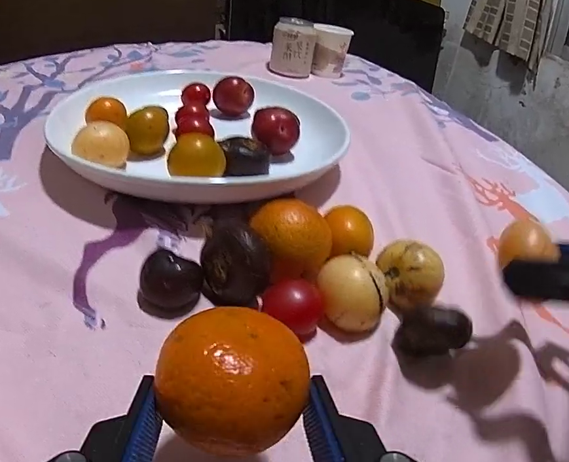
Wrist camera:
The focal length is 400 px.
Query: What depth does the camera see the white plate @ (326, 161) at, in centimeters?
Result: 27.8
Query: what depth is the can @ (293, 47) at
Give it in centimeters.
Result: 56.9
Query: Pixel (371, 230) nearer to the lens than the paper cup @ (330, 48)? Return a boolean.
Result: True
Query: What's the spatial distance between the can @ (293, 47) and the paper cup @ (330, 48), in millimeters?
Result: 71
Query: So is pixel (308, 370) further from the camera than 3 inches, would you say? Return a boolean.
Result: True
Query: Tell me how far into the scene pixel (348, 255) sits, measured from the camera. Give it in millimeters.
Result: 212
